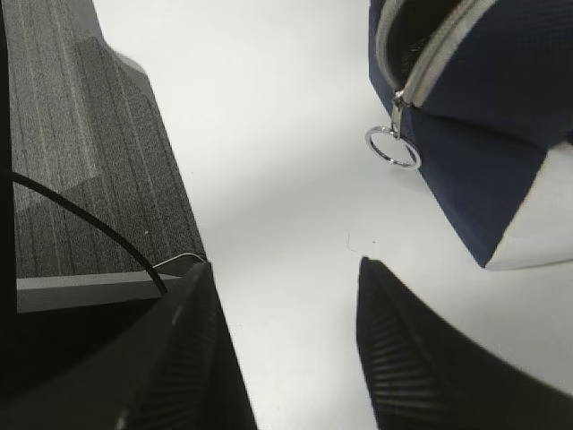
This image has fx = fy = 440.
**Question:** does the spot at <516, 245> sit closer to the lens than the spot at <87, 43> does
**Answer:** yep

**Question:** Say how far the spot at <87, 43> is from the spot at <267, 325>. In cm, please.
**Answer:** 155.5 centimeters

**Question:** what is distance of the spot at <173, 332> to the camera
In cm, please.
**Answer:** 8.3 centimeters

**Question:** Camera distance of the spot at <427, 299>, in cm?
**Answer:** 23.9 centimeters

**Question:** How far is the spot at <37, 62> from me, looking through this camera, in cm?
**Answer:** 153.4 centimeters

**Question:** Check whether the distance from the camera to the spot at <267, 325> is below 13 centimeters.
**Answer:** nope

